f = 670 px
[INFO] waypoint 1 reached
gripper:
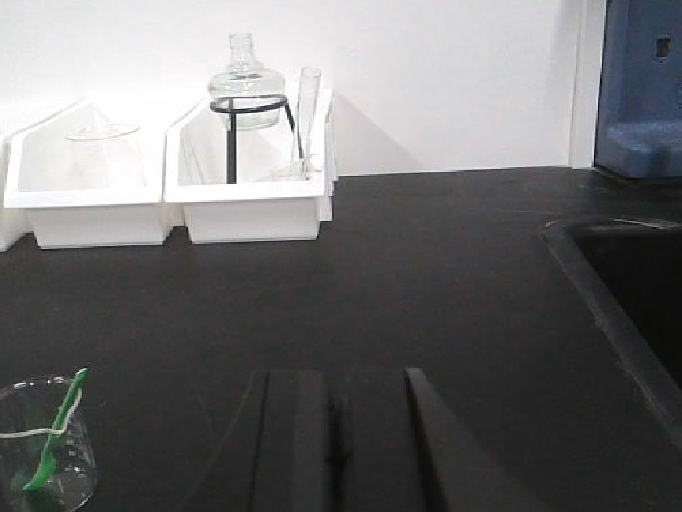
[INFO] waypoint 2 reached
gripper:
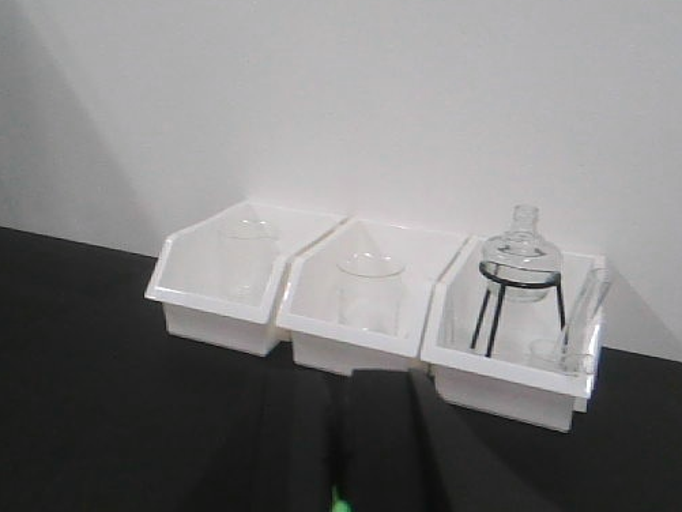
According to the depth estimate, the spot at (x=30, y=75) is 100 centimetres from the camera.
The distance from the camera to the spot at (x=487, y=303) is 67 centimetres.
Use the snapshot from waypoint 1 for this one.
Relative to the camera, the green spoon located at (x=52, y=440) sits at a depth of 33 centimetres.
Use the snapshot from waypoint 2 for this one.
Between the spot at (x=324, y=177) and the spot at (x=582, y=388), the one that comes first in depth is the spot at (x=582, y=388).
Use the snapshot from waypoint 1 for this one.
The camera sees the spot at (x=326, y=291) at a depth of 56 centimetres.
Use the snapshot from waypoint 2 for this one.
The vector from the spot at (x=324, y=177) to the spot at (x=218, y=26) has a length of 24 centimetres.
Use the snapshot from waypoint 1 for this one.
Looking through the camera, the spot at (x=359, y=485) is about 9 centimetres away.
